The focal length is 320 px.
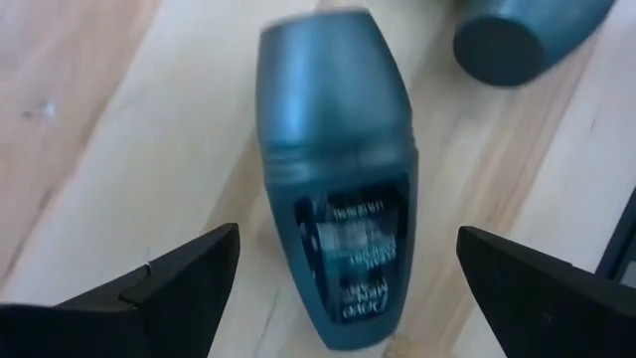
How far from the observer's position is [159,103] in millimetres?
105

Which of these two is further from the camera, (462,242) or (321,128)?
(462,242)

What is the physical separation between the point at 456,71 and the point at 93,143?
137 mm

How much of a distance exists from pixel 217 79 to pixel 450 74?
93 millimetres

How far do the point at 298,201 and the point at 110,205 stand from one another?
0.221ft

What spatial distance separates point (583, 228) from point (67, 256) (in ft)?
0.74

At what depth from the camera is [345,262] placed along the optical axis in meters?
0.09

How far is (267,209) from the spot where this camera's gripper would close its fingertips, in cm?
3.2

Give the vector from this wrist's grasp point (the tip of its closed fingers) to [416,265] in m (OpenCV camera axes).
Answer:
(0.031, 0.017, 0.029)

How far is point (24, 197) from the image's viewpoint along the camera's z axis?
9.8 centimetres

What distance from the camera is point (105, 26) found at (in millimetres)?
99

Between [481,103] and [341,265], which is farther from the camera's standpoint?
[481,103]

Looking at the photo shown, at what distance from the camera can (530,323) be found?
0.08 m

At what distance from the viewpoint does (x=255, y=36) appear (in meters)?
0.11

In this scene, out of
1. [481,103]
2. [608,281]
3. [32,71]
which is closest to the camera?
[608,281]

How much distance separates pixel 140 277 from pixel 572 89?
7.50 inches

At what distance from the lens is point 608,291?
2.50 inches

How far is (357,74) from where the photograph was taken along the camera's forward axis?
7.8cm

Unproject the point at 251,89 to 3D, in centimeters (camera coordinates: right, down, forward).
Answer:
(-2.4, -3.3, 11.2)

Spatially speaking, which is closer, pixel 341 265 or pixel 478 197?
pixel 341 265

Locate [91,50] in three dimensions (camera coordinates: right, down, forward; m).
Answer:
(-0.071, -0.041, 0.098)

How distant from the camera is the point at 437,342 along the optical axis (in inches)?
5.76

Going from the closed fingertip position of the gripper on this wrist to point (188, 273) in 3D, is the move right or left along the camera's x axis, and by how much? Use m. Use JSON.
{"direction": "left", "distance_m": 0.041}

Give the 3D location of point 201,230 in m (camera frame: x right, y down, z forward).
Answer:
(-0.042, 0.017, 0.113)

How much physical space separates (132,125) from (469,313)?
0.524ft

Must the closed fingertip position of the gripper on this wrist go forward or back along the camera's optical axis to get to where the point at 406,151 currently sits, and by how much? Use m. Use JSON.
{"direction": "back", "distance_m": 0.024}

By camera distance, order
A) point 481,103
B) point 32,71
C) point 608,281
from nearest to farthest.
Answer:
point 608,281, point 32,71, point 481,103
